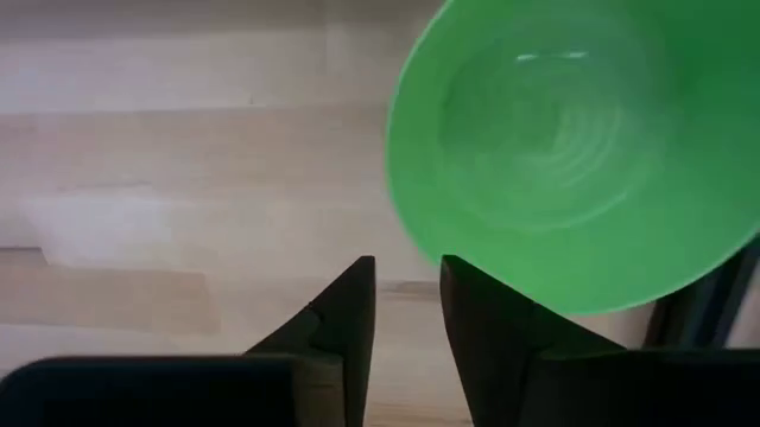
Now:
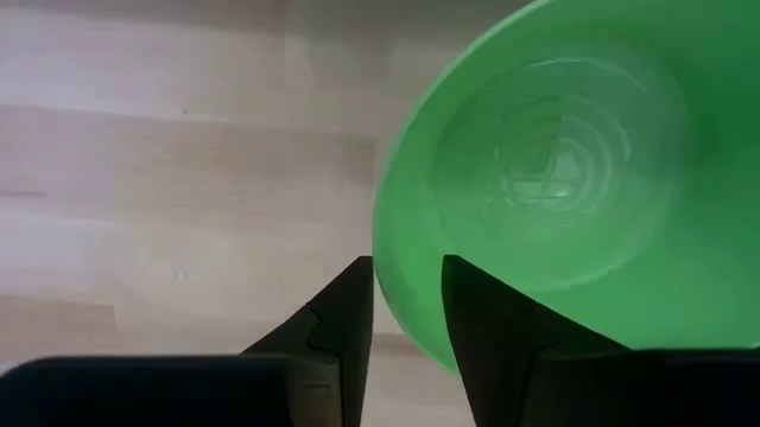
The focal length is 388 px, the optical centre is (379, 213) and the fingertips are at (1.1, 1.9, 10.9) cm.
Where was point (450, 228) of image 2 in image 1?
[463, 185]
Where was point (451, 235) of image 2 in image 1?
[465, 192]
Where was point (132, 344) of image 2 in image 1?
[219, 305]
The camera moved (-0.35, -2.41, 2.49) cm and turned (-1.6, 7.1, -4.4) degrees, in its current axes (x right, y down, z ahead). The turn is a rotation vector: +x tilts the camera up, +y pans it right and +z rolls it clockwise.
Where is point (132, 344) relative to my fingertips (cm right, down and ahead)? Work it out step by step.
In image 1: (219, 305)
Lens distortion: small
Without the rotation = (219, 305) rotated by (1.6, -7.1, 4.4) degrees = (154, 284)
Parallax in y = 284 - 344 = -60 px
Pixels from centre = 284 - 213 = 71 px
Depth = (focal length * move down - pixels from centre * move ahead) / parallax = (388 * (-2.41) - 71 * 2.49) / (-60) = (-935.08 - 176.79) / (-60) = -1111.87 / (-60) = 18.5 cm
Right of the camera ~ -11.9 cm
Down from the camera ~ 6.4 cm
From the fingertips = (right, down, depth) - fingertips = (-11.9, 6.4, 18.5) - (1.1, 1.9, 10.9) = (-13.0, 4.5, 7.6) cm
Would the fingertips close on that exact spot? no
